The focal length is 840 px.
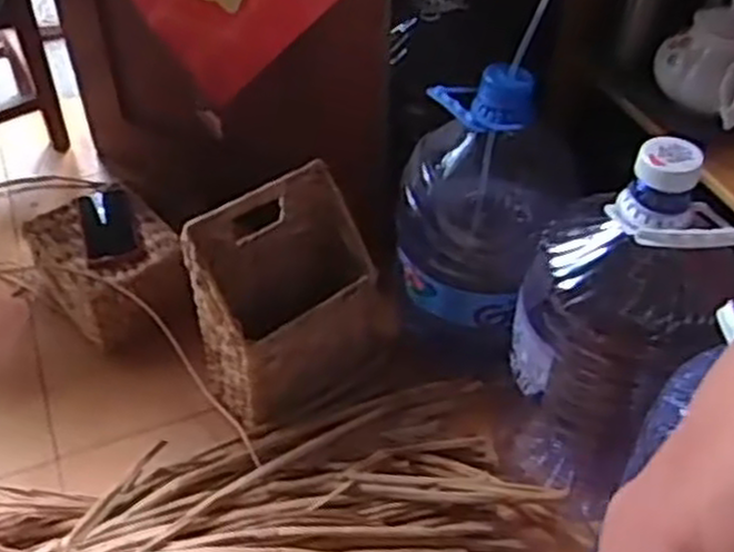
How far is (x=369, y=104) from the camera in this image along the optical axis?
120.4 centimetres

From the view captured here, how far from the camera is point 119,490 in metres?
1.020

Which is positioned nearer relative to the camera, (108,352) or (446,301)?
(446,301)

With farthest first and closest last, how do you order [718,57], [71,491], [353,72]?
1. [353,72]
2. [71,491]
3. [718,57]

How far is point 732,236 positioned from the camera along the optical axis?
74.1cm

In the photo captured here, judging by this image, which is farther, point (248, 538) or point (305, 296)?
point (305, 296)

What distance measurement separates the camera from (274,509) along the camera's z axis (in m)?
0.992

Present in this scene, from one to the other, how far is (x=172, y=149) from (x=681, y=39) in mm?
800

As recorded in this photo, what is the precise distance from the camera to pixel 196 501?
995mm

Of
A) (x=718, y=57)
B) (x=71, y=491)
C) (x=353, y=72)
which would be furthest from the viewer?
(x=353, y=72)

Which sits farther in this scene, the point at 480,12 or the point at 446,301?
the point at 480,12

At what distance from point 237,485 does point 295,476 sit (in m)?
0.071

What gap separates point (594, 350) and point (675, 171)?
0.632 feet

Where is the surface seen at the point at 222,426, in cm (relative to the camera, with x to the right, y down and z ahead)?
(-19.1, 20.0, 111.7)

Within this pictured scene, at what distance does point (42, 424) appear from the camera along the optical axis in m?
1.147

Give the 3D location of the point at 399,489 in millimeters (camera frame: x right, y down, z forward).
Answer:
(39, 255, 1009)

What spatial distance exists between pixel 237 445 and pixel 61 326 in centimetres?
38.3

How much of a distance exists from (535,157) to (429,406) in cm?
36.3

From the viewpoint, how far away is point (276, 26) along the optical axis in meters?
1.118

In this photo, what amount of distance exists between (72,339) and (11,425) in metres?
0.162

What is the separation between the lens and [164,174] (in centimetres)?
142.9

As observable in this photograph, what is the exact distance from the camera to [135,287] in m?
1.166

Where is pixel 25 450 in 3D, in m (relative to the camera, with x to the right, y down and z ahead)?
(-0.450, 0.229, 1.111)
